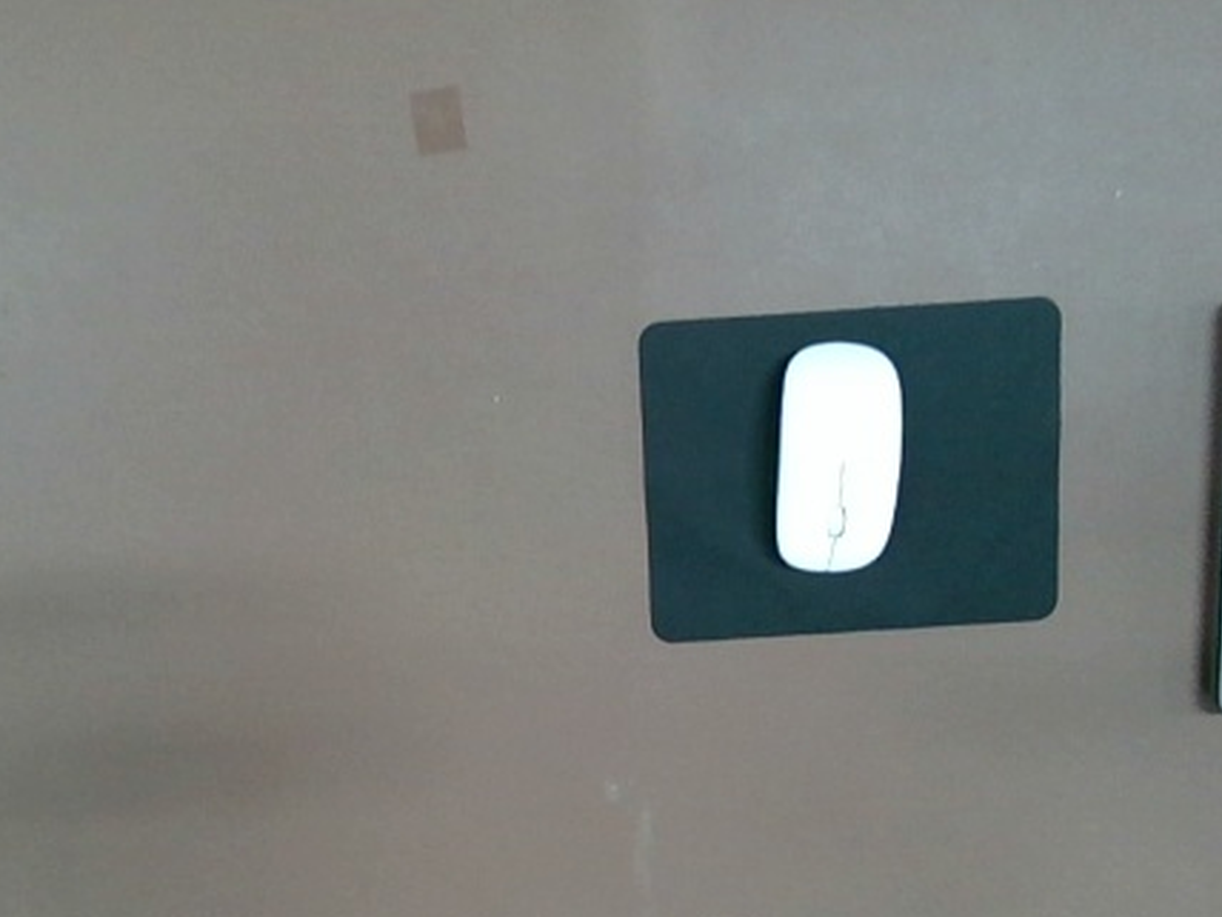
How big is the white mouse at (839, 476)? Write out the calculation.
True size ≈ 11.2 cm
Endpoints: (839, 344), (839, 572)
Apparent size = 572 - 344 = 228 px
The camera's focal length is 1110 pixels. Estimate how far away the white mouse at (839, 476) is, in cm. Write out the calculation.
Distance from the camera = focal length * true size / apparent size = 1110 * 11.2 / 228 = 54.5 cm
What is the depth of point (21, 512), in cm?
57.0
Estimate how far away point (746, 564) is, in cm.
56.3
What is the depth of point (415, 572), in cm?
56.9
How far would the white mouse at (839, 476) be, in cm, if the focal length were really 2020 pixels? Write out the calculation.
Distance from the camera = focal length * true size / apparent size = 2020 * 11.2 / 228 = 99.2 cm
